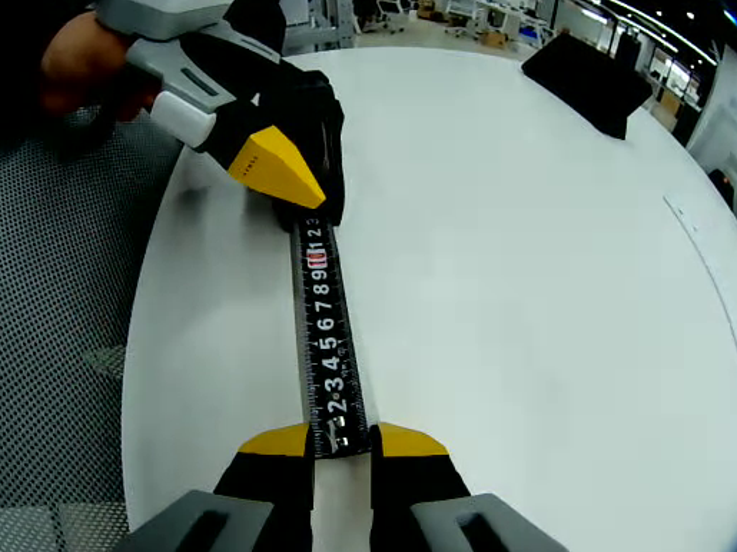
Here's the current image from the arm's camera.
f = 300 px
> Tell me how far into the scene the blade at (319, 328) sits, measured from the camera. In centimeters, please.
Somewhere near 12.8 centimetres.
> which is deeper the surface at (115, 289) or the surface at (497, 398)
I'd go with the surface at (115, 289).
> How far back from the lens is the surface at (514, 259), in centimeters?
17.3 centimetres from the camera.
> What's the distance from my viewpoint to the surface at (191, 378), in centimeters?
I'd estimate 13.1 centimetres.
> Is the surface at (302, 392) less than 5.7 centimetres out from the lens? Yes or no?
no
